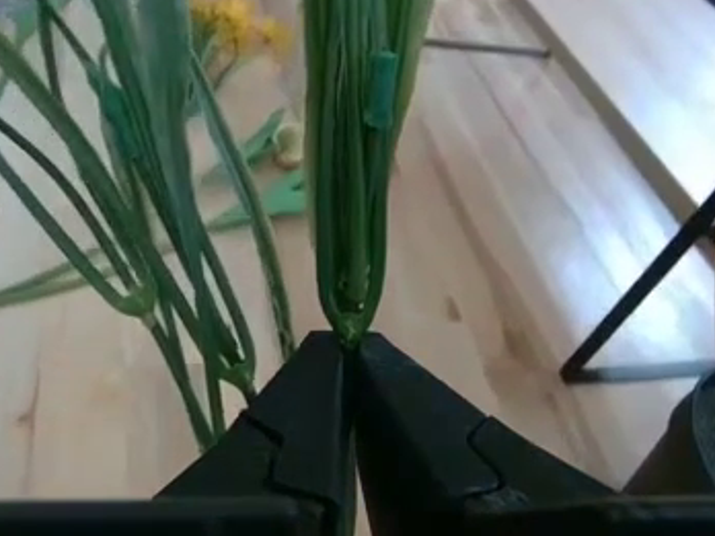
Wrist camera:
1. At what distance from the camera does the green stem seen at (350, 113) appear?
Approximately 10.2 cm
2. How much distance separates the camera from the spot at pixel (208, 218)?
Approximately 45.4 cm
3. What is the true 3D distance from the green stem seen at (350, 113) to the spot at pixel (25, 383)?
Approximately 31.6 cm
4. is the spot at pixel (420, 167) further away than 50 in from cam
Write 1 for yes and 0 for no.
0
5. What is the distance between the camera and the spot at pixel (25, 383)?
Approximately 34.8 cm
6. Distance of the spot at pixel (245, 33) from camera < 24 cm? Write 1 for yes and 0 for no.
0
